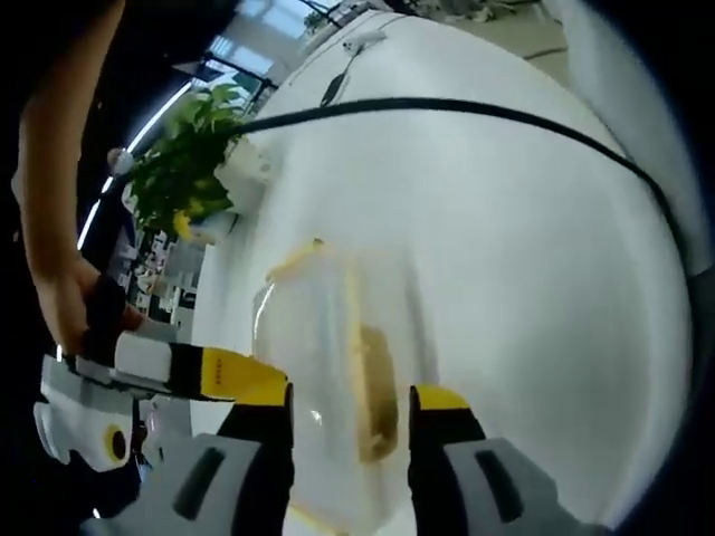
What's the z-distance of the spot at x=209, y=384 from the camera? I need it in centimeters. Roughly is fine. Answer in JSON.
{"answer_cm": 9}
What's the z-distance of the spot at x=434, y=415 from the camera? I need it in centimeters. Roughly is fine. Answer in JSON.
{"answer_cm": 8}
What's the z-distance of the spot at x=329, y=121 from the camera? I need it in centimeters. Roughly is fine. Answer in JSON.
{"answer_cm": 35}
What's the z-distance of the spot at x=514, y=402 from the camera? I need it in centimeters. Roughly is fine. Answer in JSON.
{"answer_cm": 10}
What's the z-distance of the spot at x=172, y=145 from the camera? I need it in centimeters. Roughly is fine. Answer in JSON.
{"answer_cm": 29}
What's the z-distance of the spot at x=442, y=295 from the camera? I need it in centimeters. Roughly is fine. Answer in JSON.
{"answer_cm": 15}
